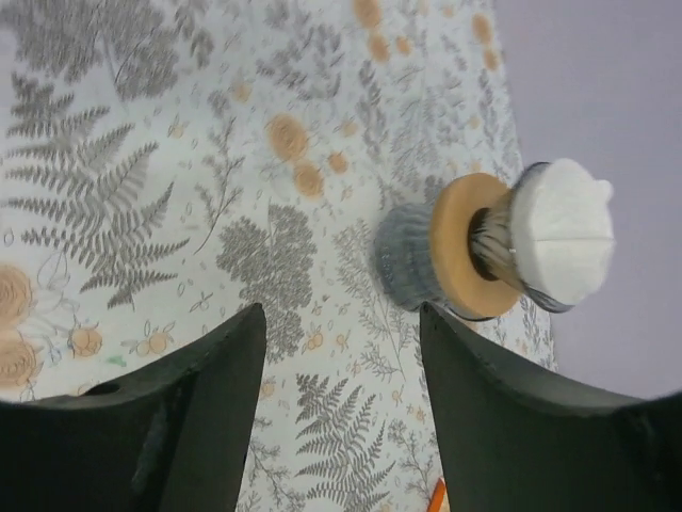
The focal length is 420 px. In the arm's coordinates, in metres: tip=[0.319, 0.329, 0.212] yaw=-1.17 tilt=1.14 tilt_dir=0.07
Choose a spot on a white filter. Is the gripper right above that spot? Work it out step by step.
White filter: pixel (562, 228)
Going straight down, the gripper lands at: (192, 324)
Error right in the picture ≈ 0.194 m
Error up in the picture ≈ 0.061 m
Picture right, in the arm's axes = (cos(yaw), sin(yaw)) = (cos(-1.17), sin(-1.17)) = (0.390, -0.921)
Picture up, in the arm's axes = (-sin(yaw), cos(yaw)) = (0.921, 0.390)
Move = error right · picture right + error up · picture up = 0.194 · (0.390, -0.921) + 0.061 · (0.921, 0.390) = (0.132, -0.155) m
Goal = tip + move = (0.319, 0.329) + (0.132, -0.155) = (0.451, 0.174) m
Distance to move = √(0.132² + (-0.155)²) = 0.204 m
Lined up (within 0.02 m)? 0.204 ≥ 0.02, so no
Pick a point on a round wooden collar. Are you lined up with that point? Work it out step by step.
Round wooden collar: pixel (484, 298)
Going straight down, the gripper lands at: (192, 324)
Error right in the picture ≈ 0.197 m
Error up in the picture ≈ 0.019 m
Picture right, in the arm's axes = (cos(yaw), sin(yaw)) = (cos(-1.17), sin(-1.17)) = (0.390, -0.921)
Picture up, in the arm's axes = (-sin(yaw), cos(yaw)) = (0.921, 0.390)
Move = error right · picture right + error up · picture up = 0.197 · (0.390, -0.921) + 0.019 · (0.921, 0.390) = (0.094, -0.174) m
Goal = tip + move = (0.319, 0.329) + (0.094, -0.174) = (0.413, 0.155) m
Distance to move = √(0.094² + (-0.174)²) = 0.198 m
Lined up (within 0.02 m)? 0.198 ≥ 0.02, so no
